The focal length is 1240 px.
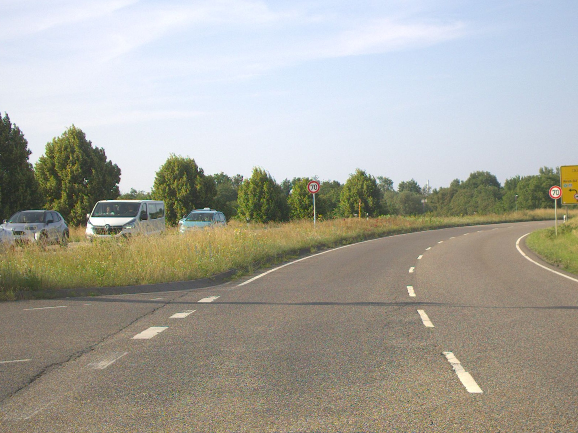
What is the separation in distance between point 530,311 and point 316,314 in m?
3.41

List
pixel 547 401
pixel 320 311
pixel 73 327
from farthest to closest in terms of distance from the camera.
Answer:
1. pixel 320 311
2. pixel 73 327
3. pixel 547 401

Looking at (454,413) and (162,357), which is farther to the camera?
(162,357)

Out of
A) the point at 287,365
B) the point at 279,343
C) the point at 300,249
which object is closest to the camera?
the point at 287,365

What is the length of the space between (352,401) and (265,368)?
2372 mm

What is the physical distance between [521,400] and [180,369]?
3597 millimetres

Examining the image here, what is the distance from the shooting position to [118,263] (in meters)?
24.9

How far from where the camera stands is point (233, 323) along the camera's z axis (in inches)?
669

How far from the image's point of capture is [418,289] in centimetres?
2420

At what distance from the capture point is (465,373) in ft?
39.1

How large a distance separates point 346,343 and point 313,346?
23.3 inches

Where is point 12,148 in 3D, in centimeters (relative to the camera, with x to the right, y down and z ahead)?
(-1699, -414, 7613)

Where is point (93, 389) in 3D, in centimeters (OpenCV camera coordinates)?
(-169, 149, 1074)

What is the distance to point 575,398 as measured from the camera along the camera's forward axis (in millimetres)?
10346

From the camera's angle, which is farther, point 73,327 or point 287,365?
point 73,327

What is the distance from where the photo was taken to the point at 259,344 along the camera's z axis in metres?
14.3

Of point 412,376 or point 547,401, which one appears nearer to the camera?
point 547,401

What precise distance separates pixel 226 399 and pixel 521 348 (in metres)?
5.00

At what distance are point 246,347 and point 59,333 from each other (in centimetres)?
279

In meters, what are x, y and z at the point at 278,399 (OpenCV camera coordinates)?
(-0.09, 1.50, 10.20)

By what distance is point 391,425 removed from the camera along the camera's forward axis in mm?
8938

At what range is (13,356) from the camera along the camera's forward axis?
13228mm

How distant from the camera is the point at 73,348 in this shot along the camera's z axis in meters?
14.0
